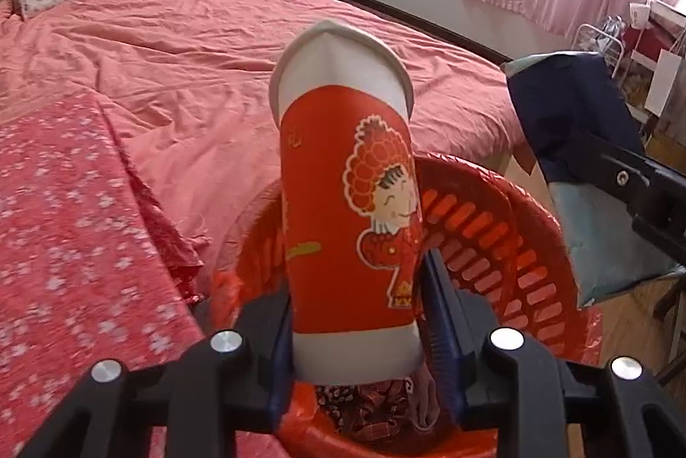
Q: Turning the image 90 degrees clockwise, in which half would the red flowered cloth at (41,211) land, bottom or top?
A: top
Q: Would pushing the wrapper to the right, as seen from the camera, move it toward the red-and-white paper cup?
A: no
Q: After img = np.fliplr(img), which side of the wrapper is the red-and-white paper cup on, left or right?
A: right
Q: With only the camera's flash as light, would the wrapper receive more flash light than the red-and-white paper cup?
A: no
